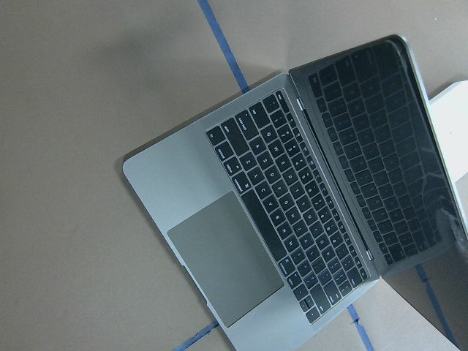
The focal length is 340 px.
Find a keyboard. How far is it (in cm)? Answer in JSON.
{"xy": [267, 160], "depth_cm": 39.3}
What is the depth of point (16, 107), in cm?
30.7
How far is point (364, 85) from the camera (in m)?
0.256
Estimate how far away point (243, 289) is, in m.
0.396
